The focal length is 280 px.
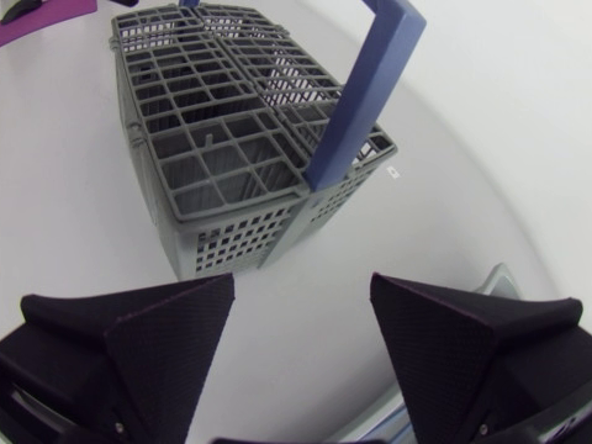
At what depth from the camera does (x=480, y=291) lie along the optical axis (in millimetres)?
234

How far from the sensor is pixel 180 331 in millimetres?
70

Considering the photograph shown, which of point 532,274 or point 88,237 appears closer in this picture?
point 88,237

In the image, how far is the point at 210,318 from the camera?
0.300 feet

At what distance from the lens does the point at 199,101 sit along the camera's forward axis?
14.3 centimetres

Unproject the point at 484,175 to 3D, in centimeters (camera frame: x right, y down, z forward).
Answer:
(38.0, -9.0, 47.1)

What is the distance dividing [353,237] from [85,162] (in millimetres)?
281

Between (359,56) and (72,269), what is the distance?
0.782 ft

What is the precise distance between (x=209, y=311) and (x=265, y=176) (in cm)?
6.5

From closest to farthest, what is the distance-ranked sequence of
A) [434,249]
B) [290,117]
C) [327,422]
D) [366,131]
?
1. [366,131]
2. [290,117]
3. [327,422]
4. [434,249]

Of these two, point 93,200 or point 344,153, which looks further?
point 93,200

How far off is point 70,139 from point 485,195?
2.064ft

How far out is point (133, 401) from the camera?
0.145 ft

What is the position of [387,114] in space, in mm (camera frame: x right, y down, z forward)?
(156, -183, 434)

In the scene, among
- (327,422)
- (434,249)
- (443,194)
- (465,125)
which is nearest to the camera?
(327,422)

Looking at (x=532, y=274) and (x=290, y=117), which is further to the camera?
(x=532, y=274)

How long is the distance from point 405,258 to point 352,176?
0.18 meters

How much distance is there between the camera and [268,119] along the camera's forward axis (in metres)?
0.14

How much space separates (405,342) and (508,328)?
4.5 cm

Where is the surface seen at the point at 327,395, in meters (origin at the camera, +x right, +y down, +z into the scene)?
(0.024, 0.139, 0.193)

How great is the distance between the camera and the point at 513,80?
35.6 centimetres

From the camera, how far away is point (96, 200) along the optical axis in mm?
203

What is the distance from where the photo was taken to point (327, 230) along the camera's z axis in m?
0.27
